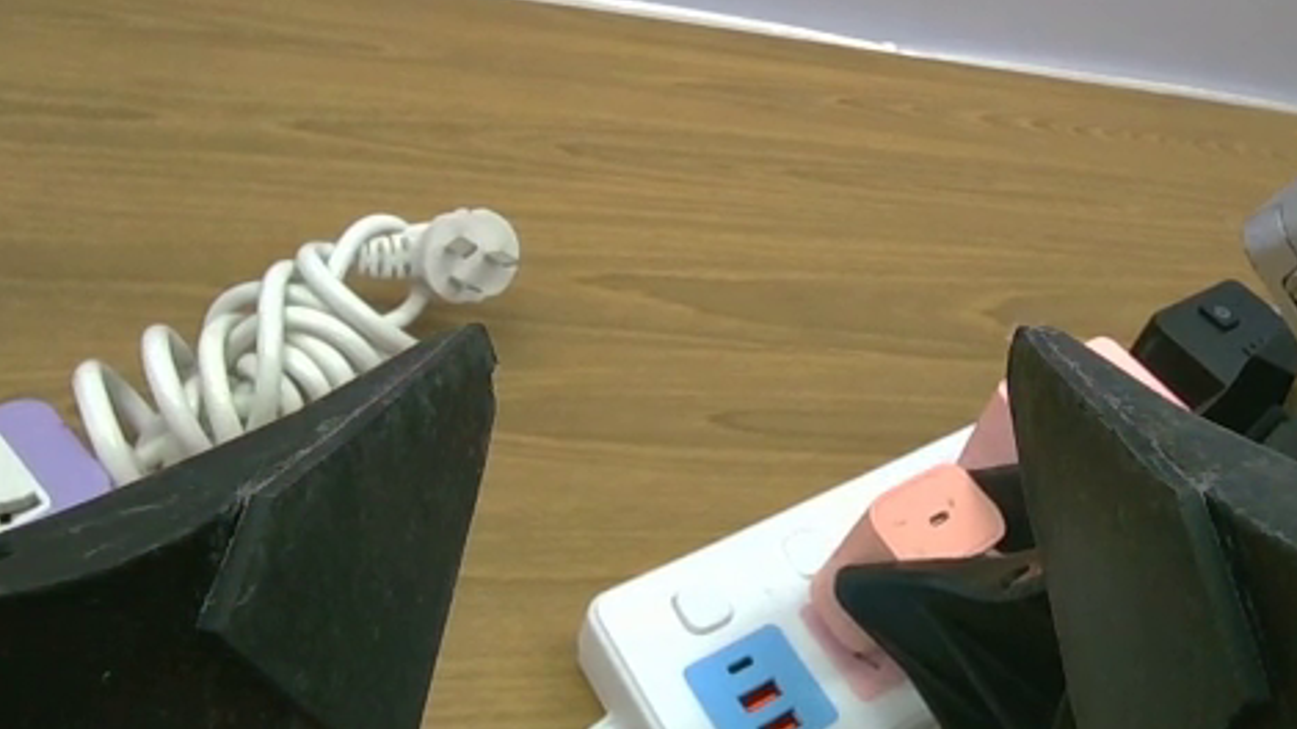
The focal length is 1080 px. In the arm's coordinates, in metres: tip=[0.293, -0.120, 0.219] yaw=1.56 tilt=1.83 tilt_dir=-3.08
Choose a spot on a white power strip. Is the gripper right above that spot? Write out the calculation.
White power strip: pixel (746, 724)
Going straight down, the gripper lands: below the picture
Gap right in the picture ≈ 0.039 m
Gap up in the picture ≈ 0.049 m
Picture right, in the arm's axes = (cos(yaw), sin(yaw)) = (cos(1.56), sin(1.56)) = (0.011, 1.000)
Picture up, in the arm's axes = (-sin(yaw), cos(yaw)) = (-1.000, 0.011)
Move = gap right × picture right + gap up × picture up = 0.039 × (0.011, 1.000) + 0.049 × (-1.000, 0.011) = (-0.049, 0.040) m
New position = tip + move = (0.293, -0.120) + (-0.049, 0.040) = (0.244, -0.080) m
Distance to move = √((-0.049)² + 0.040²) = 0.063 m
Lined up (within 0.02 m)? 0.063 ≥ 0.02, so no
